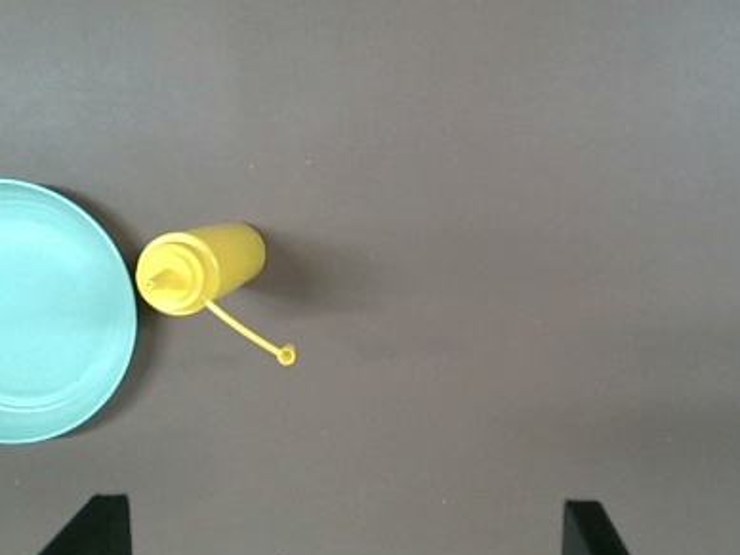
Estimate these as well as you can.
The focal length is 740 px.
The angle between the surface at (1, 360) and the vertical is 88°.
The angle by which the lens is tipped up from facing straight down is 9°.
